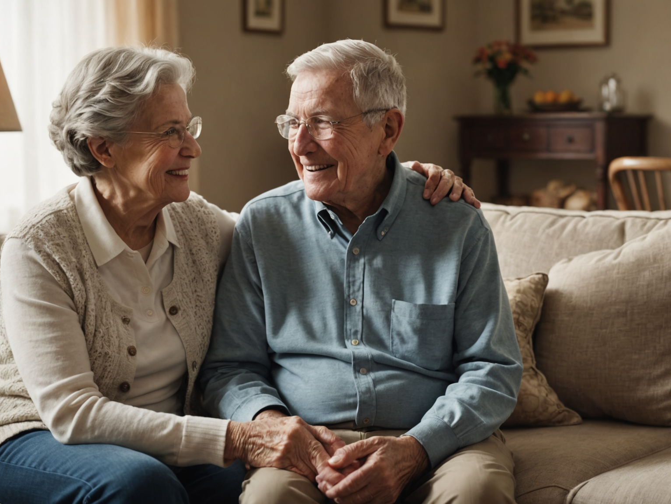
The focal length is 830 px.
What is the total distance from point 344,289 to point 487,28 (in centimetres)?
429

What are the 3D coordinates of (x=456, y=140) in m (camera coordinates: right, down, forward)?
(0.82, -0.75, 5.61)

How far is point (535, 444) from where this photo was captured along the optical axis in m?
1.77

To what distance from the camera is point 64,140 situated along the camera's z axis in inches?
65.5

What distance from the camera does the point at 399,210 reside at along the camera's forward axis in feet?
5.73

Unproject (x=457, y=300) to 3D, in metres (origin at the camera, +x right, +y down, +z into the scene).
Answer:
(0.25, 0.10, 1.68)

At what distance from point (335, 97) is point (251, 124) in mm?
3057

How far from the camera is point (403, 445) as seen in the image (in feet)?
4.90

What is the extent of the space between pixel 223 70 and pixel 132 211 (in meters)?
2.92

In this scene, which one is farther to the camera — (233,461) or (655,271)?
(655,271)

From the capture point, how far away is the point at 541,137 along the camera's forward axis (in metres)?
4.96

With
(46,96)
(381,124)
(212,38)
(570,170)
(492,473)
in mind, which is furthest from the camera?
(570,170)

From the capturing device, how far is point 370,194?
179 centimetres

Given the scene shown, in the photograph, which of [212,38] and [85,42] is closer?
[85,42]

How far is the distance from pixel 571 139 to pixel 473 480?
3.76m

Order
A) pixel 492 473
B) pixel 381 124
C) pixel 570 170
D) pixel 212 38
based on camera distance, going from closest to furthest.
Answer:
pixel 492 473 < pixel 381 124 < pixel 212 38 < pixel 570 170

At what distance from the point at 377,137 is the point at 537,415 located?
73cm

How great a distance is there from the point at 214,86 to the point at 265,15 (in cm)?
56

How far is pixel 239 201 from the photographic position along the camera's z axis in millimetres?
4678

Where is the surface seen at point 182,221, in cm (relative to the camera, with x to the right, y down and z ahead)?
(-33, -7, 181)

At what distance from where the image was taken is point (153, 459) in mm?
1433

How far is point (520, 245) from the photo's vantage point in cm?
214

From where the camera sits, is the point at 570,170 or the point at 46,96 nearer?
the point at 46,96
